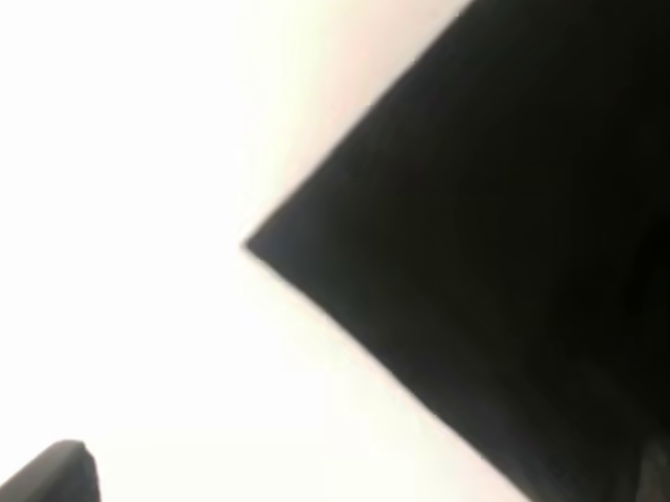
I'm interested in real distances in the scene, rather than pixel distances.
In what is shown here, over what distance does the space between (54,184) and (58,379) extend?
0.049 m

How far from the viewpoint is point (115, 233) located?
0.193m

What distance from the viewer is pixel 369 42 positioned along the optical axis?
0.570 ft

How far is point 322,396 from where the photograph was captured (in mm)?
206

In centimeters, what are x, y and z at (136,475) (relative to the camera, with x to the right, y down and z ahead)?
(-5.0, 5.7, 21.2)

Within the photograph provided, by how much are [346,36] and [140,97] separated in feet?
0.152

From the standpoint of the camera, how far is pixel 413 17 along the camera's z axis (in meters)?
0.171

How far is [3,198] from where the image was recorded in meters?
0.191

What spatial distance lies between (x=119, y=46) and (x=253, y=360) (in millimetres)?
78

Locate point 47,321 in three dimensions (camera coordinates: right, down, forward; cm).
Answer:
(-6.9, 1.7, 20.3)

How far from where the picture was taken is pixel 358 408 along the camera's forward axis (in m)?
0.206

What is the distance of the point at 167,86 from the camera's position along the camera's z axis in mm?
180

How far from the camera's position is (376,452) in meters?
0.211

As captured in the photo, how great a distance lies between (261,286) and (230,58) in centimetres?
5.3
